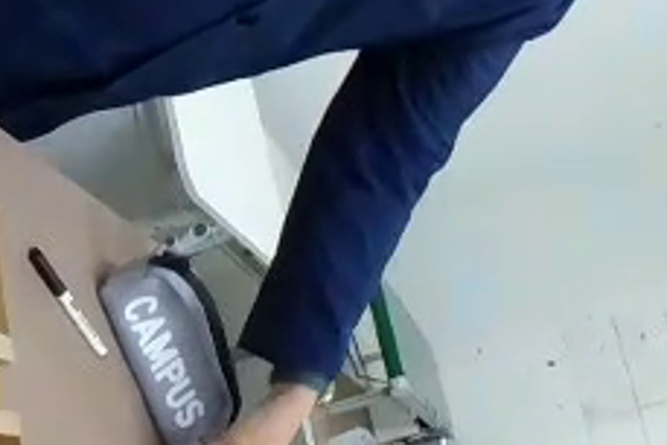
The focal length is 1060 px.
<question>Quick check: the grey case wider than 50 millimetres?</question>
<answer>yes</answer>
